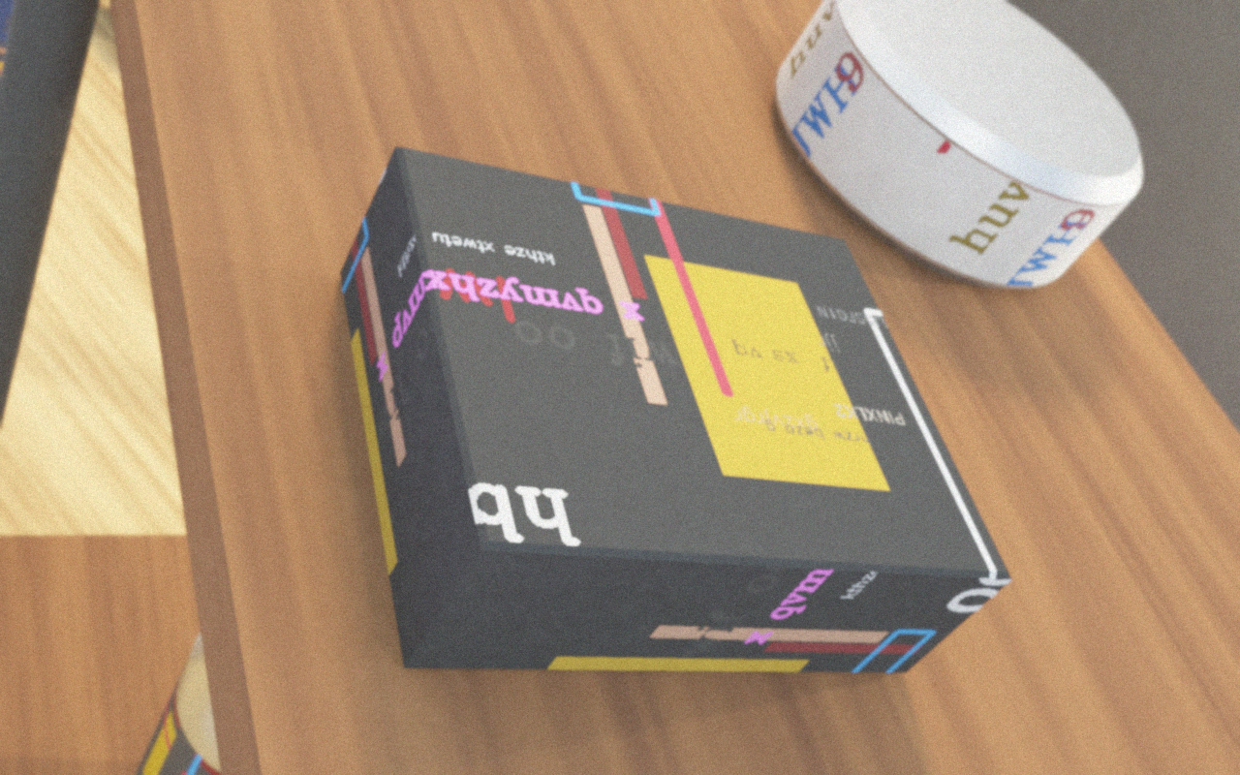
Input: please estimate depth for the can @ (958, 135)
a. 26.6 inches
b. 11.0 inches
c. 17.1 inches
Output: b
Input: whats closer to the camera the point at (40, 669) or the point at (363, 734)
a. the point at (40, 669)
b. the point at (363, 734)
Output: b
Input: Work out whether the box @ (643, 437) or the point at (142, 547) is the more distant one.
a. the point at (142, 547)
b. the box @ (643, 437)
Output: a
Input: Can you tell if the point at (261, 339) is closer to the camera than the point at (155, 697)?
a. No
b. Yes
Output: b
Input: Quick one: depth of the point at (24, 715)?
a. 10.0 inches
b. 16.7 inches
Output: b
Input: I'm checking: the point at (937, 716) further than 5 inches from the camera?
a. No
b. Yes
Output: b
